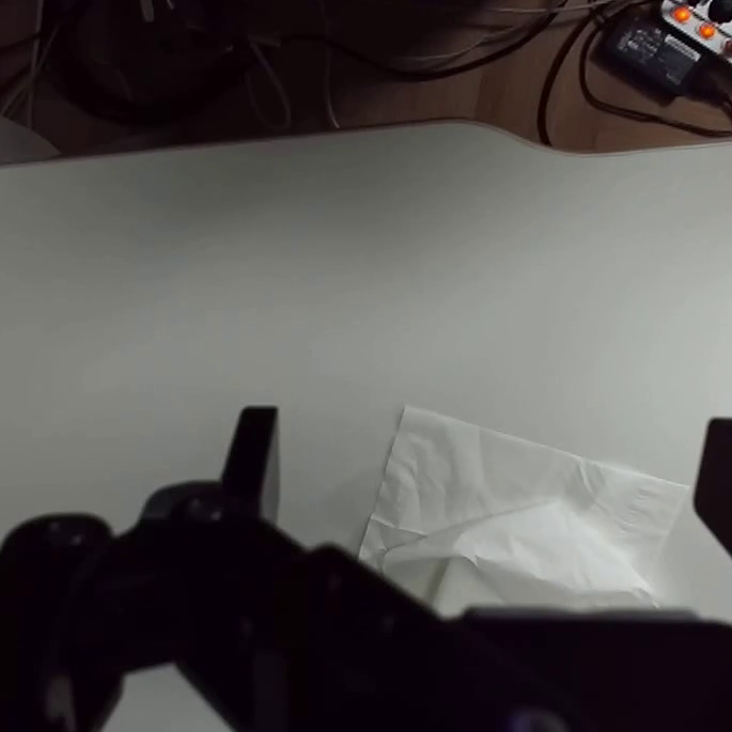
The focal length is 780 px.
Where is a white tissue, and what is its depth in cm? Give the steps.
Location: (515, 524)
Edges: (379, 496), (648, 575)
Size in the image = sqrt((648 - 379)**2 + (575 - 496)**2) = 280 px
Real size ~ 21.2 cm
Distance = focal length * real size / size in the image = 780 * 21.2 / 280 = 59.1 cm
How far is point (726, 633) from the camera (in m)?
0.10
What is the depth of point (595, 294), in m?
0.53
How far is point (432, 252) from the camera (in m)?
0.54
